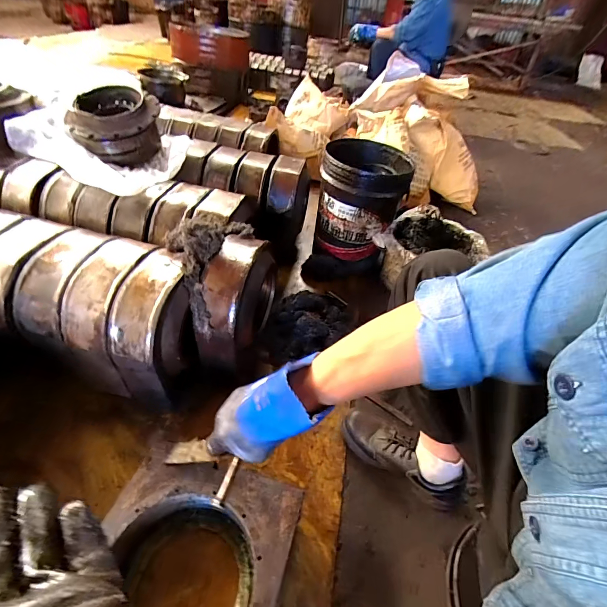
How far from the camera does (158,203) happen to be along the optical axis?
0.860m

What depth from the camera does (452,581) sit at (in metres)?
0.513

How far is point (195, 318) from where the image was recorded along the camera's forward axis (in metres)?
0.672

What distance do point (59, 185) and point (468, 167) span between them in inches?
68.65

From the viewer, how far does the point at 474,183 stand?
67.26 inches

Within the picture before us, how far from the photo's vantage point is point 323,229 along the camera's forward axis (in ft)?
3.754

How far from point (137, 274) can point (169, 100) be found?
5.114 feet

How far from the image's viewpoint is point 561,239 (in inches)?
10.59

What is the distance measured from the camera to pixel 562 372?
0.244 metres

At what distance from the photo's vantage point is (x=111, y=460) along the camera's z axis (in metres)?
0.691

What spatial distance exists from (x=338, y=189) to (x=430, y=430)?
719 mm

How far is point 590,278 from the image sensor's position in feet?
0.774

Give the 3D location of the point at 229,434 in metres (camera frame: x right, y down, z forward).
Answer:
(-0.096, 0.169, 0.425)

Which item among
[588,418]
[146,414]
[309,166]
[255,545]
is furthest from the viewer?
[309,166]

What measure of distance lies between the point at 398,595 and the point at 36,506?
617 mm

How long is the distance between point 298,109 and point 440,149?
2.773ft

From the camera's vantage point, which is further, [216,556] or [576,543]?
[216,556]

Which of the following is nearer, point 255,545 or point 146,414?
point 255,545

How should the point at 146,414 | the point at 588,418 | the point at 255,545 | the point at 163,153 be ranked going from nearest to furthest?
the point at 588,418 < the point at 255,545 < the point at 146,414 < the point at 163,153

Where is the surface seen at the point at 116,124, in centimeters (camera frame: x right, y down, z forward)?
(-51.7, -49.5, 90.9)

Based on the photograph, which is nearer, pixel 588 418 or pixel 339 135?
pixel 588 418

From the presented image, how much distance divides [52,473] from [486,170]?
8.231 feet

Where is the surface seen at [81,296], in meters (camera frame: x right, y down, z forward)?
(-0.416, -0.013, 0.616)
